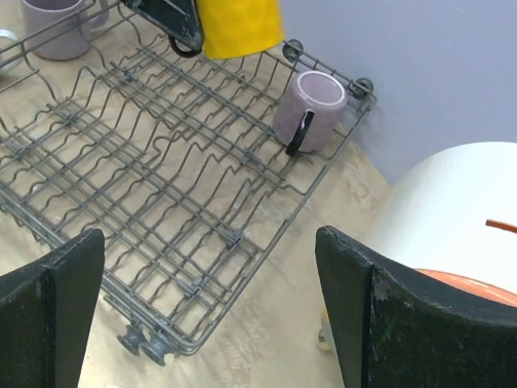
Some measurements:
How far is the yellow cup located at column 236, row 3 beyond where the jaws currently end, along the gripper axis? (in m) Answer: 0.288 m
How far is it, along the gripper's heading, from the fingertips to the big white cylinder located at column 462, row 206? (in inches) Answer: 4.1 in
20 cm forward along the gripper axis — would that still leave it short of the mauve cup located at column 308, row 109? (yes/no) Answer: yes
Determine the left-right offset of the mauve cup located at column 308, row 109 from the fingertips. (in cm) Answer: right 13.1 cm
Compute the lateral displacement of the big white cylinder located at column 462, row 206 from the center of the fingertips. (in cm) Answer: right 19.6 cm
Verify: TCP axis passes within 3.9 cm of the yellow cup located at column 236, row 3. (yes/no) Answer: no
